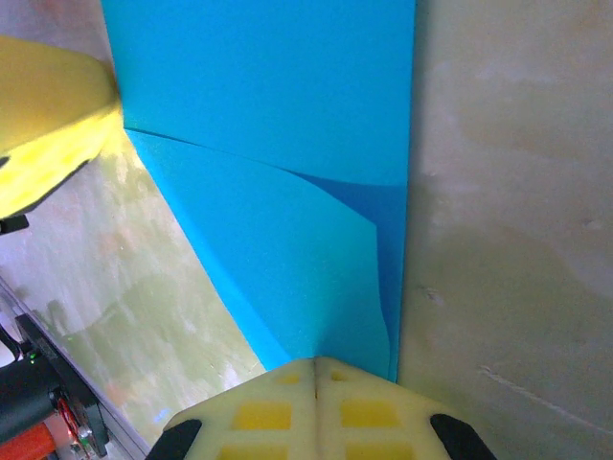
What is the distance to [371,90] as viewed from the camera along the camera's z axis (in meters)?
0.06

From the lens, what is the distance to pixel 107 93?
0.11 metres

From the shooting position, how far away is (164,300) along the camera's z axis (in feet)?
0.48

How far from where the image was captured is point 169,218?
0.399 ft

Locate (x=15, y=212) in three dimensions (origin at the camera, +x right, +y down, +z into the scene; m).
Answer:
(-0.105, -0.007, 0.132)

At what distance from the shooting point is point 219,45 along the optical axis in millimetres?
80

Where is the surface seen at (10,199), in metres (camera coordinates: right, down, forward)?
(-0.097, -0.010, 0.119)

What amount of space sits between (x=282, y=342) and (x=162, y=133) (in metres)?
0.07

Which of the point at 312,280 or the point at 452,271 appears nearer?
the point at 452,271

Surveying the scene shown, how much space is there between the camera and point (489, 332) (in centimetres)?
6.1

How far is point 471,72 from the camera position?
0.05m

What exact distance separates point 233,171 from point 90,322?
0.660ft

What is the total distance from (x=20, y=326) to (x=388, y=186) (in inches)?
19.35

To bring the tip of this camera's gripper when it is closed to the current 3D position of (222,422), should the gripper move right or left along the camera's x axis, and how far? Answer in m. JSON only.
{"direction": "left", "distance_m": 0.017}

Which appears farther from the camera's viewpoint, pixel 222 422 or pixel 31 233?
pixel 31 233

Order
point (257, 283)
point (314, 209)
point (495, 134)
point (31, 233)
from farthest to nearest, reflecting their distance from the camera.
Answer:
point (31, 233)
point (257, 283)
point (314, 209)
point (495, 134)

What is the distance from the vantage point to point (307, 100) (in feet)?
0.23

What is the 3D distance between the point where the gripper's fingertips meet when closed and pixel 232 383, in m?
0.05

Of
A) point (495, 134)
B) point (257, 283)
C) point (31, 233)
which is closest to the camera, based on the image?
point (495, 134)

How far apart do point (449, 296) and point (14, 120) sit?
0.11 meters

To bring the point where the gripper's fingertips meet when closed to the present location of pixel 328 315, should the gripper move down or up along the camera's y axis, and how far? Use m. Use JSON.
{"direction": "up", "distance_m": 0.017}

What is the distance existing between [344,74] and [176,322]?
0.387ft

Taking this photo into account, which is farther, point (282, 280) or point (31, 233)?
point (31, 233)

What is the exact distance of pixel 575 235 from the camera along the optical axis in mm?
49

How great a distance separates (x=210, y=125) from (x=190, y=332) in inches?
3.26

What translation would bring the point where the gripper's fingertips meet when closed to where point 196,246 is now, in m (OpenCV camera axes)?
(-0.036, -0.032, 0.021)

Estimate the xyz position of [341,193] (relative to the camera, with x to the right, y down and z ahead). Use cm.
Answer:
(0.6, -0.7, 7.1)
